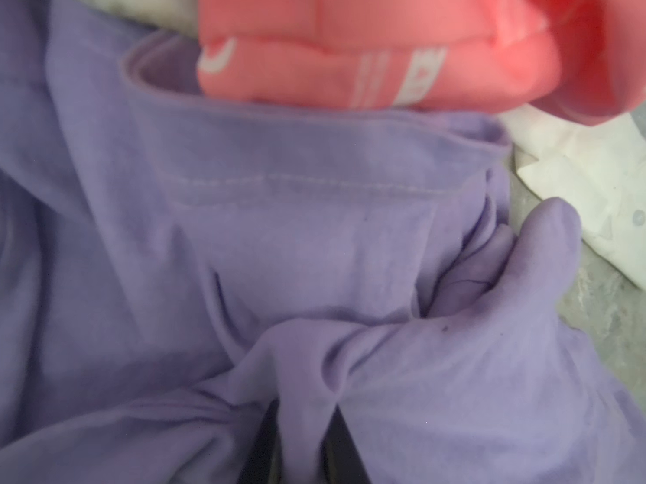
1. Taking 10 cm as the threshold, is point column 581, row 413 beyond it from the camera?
Yes.
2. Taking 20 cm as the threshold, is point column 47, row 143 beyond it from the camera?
No.
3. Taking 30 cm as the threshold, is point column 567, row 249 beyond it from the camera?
No.
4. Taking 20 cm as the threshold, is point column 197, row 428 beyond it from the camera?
No.
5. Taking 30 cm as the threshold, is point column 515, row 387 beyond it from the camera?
No.
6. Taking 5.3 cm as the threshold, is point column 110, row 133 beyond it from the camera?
Yes.
